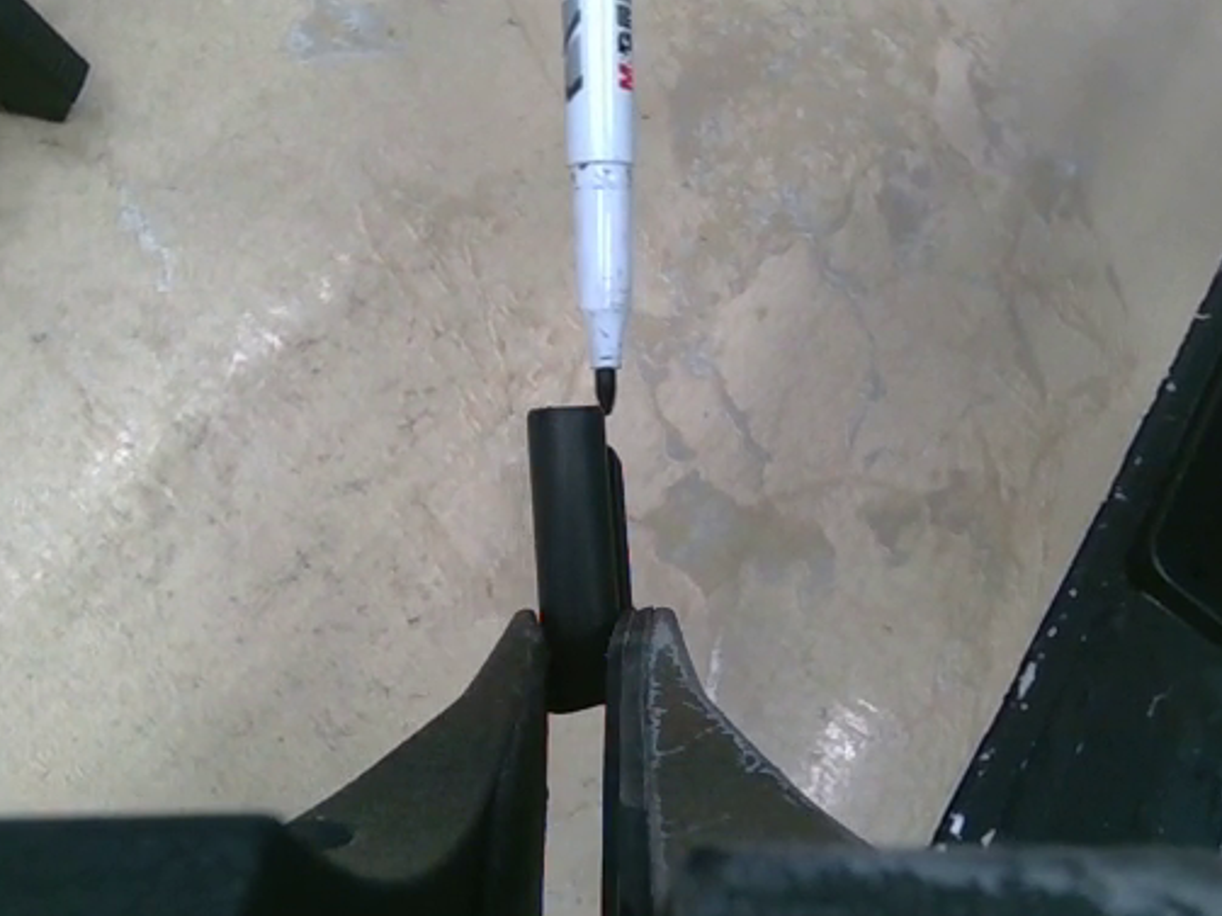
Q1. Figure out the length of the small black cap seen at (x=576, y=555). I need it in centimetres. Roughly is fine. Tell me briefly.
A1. The real-world length of the small black cap seen at (x=576, y=555) comes to approximately 4 centimetres.

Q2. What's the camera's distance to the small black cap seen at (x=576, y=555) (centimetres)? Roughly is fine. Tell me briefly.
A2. The range from the camera to the small black cap seen at (x=576, y=555) is 14 centimetres.

